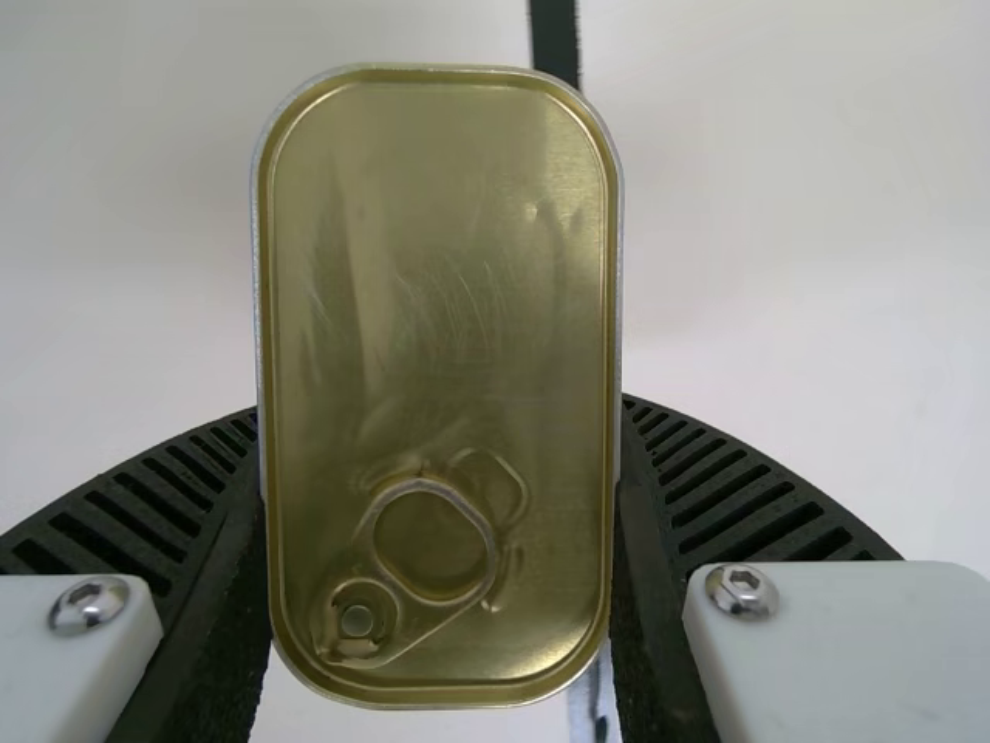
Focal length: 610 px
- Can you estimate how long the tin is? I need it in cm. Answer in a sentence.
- I'd guess 9.4 centimetres.
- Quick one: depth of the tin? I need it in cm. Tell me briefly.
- Roughly 8.8 centimetres from the viewpoint.
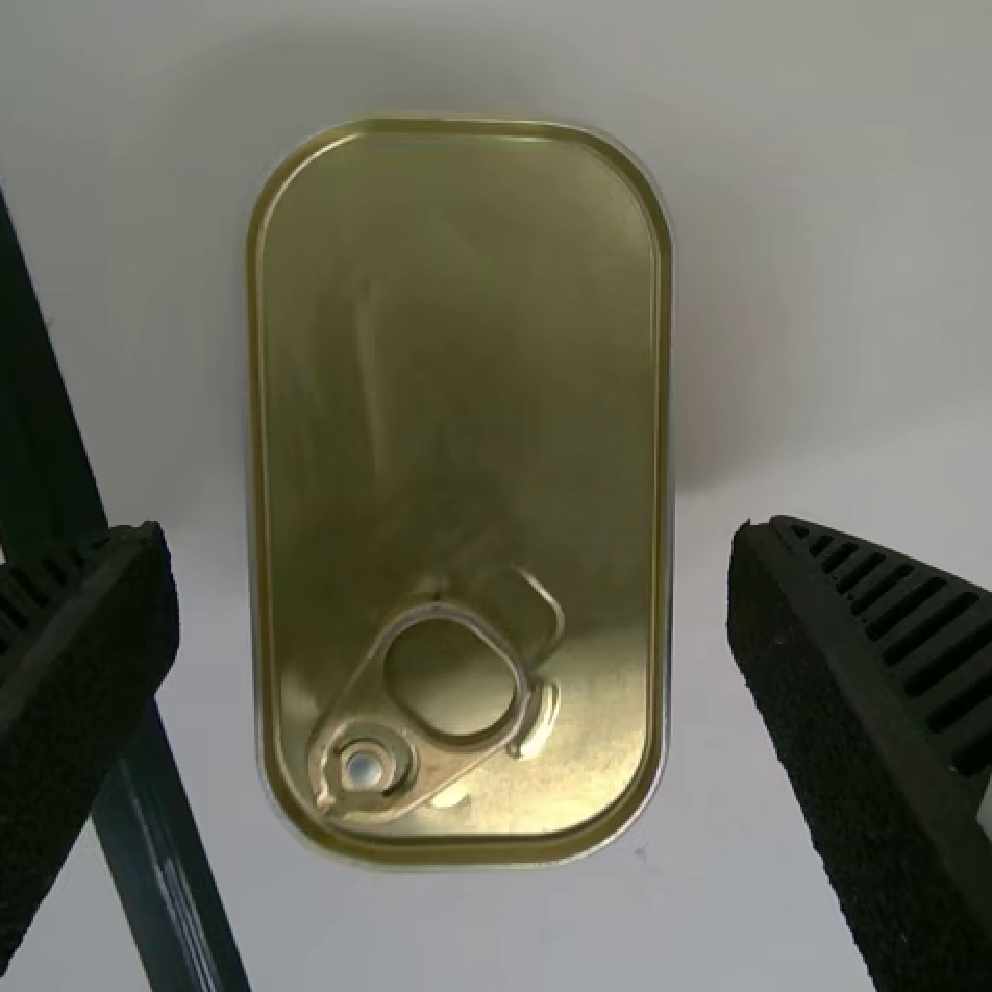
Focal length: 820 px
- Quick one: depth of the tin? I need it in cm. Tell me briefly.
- Roughly 10.8 centimetres from the viewpoint.
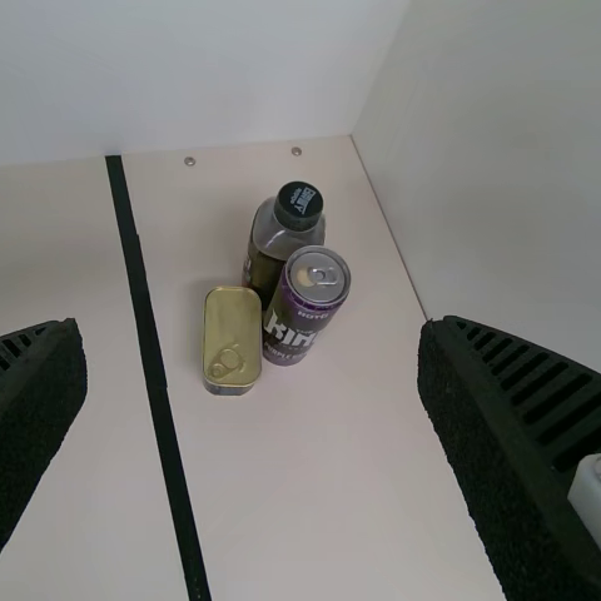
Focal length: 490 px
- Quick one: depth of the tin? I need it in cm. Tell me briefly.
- Roughly 47.1 centimetres from the viewpoint.
